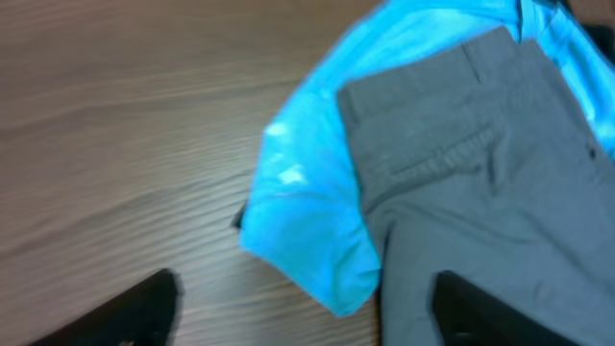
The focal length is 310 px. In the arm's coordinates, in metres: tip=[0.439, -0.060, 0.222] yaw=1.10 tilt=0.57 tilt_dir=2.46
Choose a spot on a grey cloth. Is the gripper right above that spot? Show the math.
Grey cloth: pixel (485, 172)
Where the gripper would land: (277, 233)
Error right in the picture ~ 0.208 m
Error up in the picture ~ 0.062 m
Picture right, in the arm's axes = (cos(yaw), sin(yaw)) = (cos(1.10), sin(1.10)) = (0.454, 0.891)
Picture up, in the arm's axes = (-sin(yaw), cos(yaw)) = (-0.891, 0.454)
Move = error right * picture right + error up * picture up = 0.208 * (0.454, 0.891) + 0.062 * (-0.891, 0.454) = (0.039, 0.213) m
Target = tip + move = (0.439, -0.060) + (0.039, 0.213) = (0.478, 0.153) m
Distance to move = sqrt(0.039**2 + 0.213**2) = 0.217 m
Lined up (within 0.02 m)? 0.217 >= 0.02, so no
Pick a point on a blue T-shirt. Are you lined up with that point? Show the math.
Blue T-shirt: pixel (304, 229)
Where the gripper would land: (277, 233)
Error right in the picture ~ 0.027 m
Error up in the picture ~ 0.005 m
Picture right, in the arm's axes = (cos(yaw), sin(yaw)) = (cos(1.10), sin(1.10)) = (0.454, 0.891)
Picture up, in the arm's axes = (-sin(yaw), cos(yaw)) = (-0.891, 0.454)
Move = error right * picture right + error up * picture up = 0.027 * (0.454, 0.891) + 0.005 * (-0.891, 0.454) = (0.008, 0.026) m
Target = tip + move = (0.439, -0.060) + (0.008, 0.026) = (0.447, -0.034) m
Distance to move = sqrt(0.008**2 + 0.026**2) = 0.027 m
Lined up (within 0.02 m)? 0.027 >= 0.02, so no
